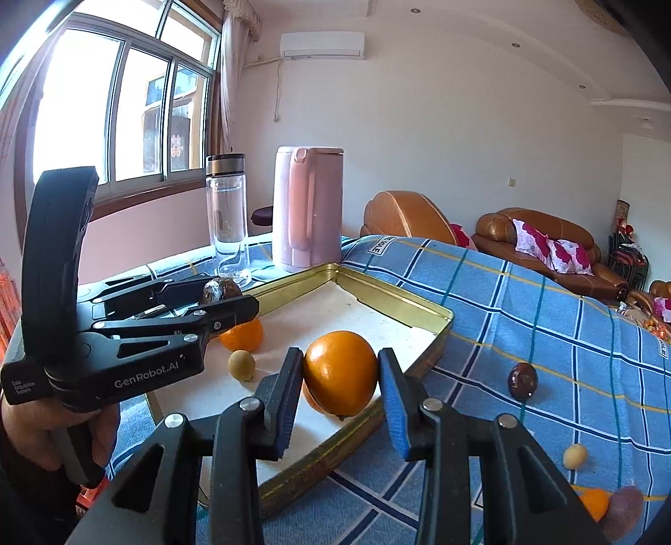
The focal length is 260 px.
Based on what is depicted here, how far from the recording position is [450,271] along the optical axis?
40.3cm

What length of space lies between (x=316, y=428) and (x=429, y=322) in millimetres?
178

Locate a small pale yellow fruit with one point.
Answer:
[575,456]

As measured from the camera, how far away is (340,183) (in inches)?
17.04

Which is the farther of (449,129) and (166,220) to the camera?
(449,129)

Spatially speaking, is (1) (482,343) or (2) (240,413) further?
(1) (482,343)

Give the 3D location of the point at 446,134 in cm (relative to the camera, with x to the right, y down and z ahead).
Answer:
(106.7, -152.0, 204.3)

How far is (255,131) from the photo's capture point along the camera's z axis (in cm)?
209.4

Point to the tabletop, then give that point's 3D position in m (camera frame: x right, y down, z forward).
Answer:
(524,310), at (0.283, 0.034, 0.316)

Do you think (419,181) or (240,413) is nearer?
(240,413)

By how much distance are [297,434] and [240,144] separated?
268.7 centimetres

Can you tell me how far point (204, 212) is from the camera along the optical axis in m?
1.727

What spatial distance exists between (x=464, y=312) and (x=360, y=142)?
2.289 metres

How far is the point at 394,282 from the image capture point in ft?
1.370

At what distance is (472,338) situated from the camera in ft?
0.988

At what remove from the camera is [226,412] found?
69 mm

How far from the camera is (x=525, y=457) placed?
1.85 inches

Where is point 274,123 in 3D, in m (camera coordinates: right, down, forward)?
(-0.619, -1.597, 2.065)

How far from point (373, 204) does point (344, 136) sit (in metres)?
0.950

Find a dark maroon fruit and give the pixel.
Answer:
(523,380)
